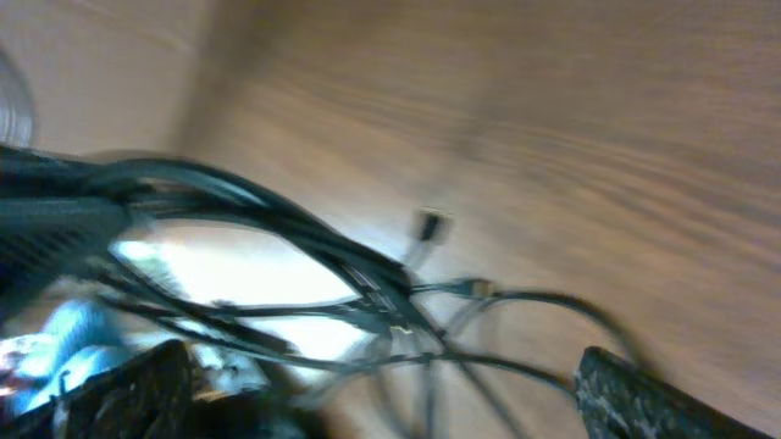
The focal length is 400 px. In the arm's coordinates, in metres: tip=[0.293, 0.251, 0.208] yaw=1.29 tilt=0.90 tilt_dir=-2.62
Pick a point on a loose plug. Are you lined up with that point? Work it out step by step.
Loose plug: pixel (426, 226)
Where the gripper would land if lowered vertically: (612, 312)
Offset right in the picture ~ -0.146 m
Offset up in the picture ~ 0.068 m
Picture right, in the arm's axes = (cos(yaw), sin(yaw)) = (cos(1.29), sin(1.29)) = (0.277, 0.961)
Picture up, in the arm's axes = (-sin(yaw), cos(yaw)) = (-0.961, 0.277)
Move = offset right * picture right + offset up * picture up = -0.146 * (0.277, 0.961) + 0.068 * (-0.961, 0.277) = (-0.106, -0.121) m
Goal = tip + move = (0.293, 0.251) + (-0.106, -0.121) = (0.187, 0.130) m
Distance to move = sqrt((-0.106)**2 + (-0.121)**2) = 0.161 m
Lined up (within 0.02 m)? 0.161 >= 0.02, so no
